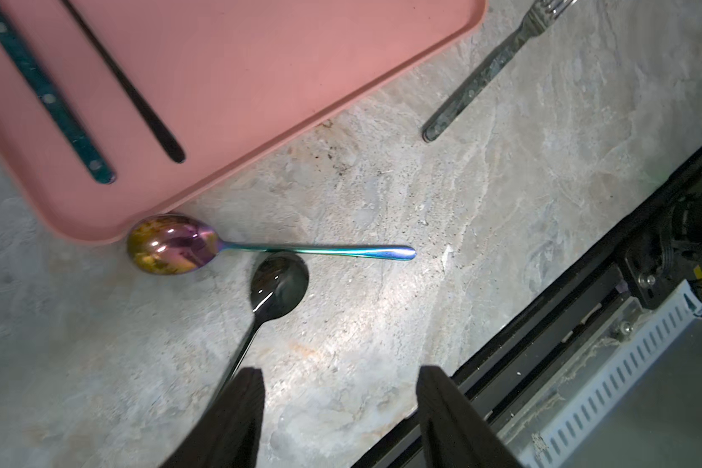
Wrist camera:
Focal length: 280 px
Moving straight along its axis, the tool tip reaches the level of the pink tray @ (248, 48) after 18.7 cm.
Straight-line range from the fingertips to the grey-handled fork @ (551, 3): 38.0 cm.
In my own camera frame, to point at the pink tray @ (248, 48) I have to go up.
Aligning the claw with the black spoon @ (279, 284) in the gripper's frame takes 4.4 cm to the left and 4.2 cm down.
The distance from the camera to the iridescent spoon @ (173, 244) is 18.5 cm.
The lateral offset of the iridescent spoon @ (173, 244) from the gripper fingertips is 11.0 cm to the left.
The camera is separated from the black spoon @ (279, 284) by 20.1 cm.
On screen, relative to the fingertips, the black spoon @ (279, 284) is higher.
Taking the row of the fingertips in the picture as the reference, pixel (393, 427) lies below it.
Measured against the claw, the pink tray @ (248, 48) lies left.
